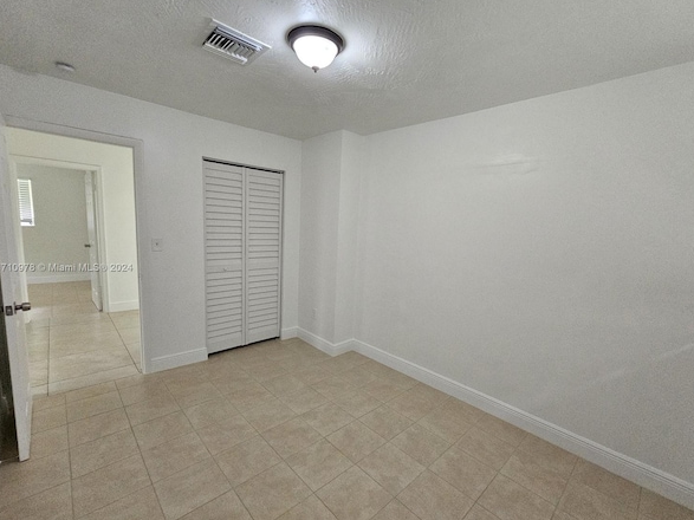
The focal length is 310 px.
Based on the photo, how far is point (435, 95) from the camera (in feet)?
7.19

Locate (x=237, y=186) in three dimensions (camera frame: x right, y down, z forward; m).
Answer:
(-1.13, -0.76, 3.32)

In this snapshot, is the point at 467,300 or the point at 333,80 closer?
the point at 333,80

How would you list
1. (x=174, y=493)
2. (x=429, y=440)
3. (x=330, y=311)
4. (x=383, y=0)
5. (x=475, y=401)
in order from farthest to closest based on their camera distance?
(x=330, y=311) > (x=475, y=401) > (x=429, y=440) > (x=174, y=493) > (x=383, y=0)

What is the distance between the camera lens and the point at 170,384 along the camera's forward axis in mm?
2704

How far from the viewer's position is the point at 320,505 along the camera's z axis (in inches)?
62.3

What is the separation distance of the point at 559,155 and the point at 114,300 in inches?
221

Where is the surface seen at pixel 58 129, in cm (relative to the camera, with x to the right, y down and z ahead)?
(-204, -92, 234)

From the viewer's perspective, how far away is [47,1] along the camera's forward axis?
4.85 ft

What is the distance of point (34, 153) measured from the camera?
13.4 feet

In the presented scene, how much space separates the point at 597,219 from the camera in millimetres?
1871

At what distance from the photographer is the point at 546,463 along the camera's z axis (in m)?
1.88

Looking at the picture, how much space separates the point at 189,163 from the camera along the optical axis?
293cm

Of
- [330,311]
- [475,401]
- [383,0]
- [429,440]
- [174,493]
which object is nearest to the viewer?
[383,0]

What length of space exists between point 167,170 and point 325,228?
1.53 m

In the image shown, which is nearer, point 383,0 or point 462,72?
point 383,0

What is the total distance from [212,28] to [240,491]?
2.35 metres

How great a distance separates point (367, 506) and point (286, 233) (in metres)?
2.77

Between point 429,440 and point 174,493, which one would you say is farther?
point 429,440

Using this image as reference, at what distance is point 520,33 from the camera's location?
4.83ft

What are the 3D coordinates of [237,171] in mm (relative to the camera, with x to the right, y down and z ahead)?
(-1117, -900, 3297)

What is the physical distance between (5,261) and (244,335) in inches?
82.9

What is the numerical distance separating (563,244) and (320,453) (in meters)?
2.06
